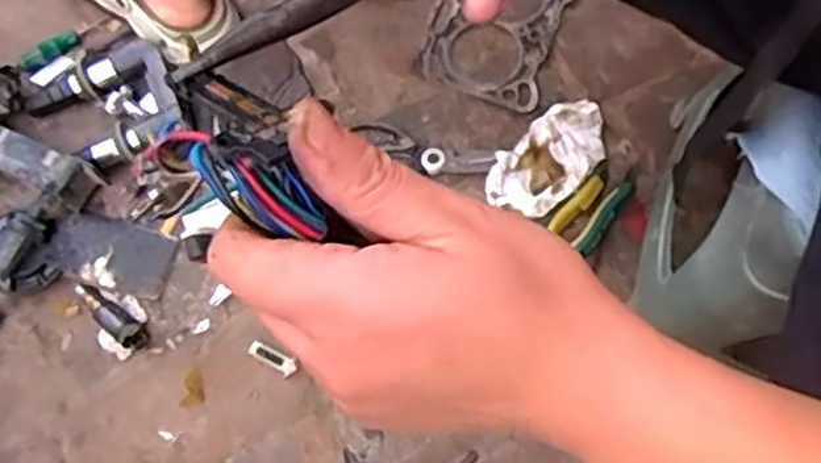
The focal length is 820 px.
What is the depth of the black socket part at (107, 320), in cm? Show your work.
Opposite edges: (74, 288), (147, 343)
Real size ≈ 8.5 cm
Size in pixels = √((147 - 74)² + (343 - 288)²) = 91 px
Distance from the camera = focal length · real size / size in pixels = 820 · 8.5 / 91 = 76.6 cm
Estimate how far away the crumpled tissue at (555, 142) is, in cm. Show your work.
Opposite edges: (489, 203), (600, 110)
Real size ≈ 14.5 cm
Size in pixels = √((600 - 489)² + (203 - 110)²) = 145 px
Distance from the camera = focal length · real size / size in pixels = 820 · 14.5 / 145 = 82.0 cm
